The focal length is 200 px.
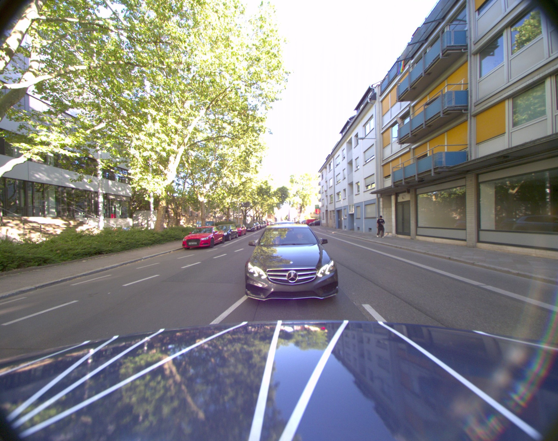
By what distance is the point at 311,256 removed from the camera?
165 inches

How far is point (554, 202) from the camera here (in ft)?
49.1

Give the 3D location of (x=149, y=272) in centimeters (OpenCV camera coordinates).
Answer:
(-473, 181, 710)

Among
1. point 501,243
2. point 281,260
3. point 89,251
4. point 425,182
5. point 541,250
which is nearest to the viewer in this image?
point 281,260

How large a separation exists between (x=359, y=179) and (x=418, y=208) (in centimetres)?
1004

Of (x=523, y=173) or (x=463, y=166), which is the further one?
(x=463, y=166)

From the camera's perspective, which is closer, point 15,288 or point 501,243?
point 15,288

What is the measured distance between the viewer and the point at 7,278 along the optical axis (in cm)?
611

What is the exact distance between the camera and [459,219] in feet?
41.8

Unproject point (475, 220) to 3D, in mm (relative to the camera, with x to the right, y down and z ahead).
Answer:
(8840, -80, 8845)

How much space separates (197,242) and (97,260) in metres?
4.50

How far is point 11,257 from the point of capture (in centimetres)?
636

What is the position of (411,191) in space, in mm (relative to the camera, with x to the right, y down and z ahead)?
(8819, -2074, 13123)

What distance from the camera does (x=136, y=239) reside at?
12.2 meters

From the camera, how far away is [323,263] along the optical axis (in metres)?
3.84

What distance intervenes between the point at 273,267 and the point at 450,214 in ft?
47.8

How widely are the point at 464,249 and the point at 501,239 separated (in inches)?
58.8

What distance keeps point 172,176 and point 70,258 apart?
849 cm

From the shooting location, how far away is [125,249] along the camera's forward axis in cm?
1077

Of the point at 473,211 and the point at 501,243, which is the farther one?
the point at 473,211

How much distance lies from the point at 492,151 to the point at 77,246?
18453mm

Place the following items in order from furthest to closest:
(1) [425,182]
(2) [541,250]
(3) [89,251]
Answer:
(1) [425,182]
(3) [89,251]
(2) [541,250]

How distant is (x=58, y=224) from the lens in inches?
576
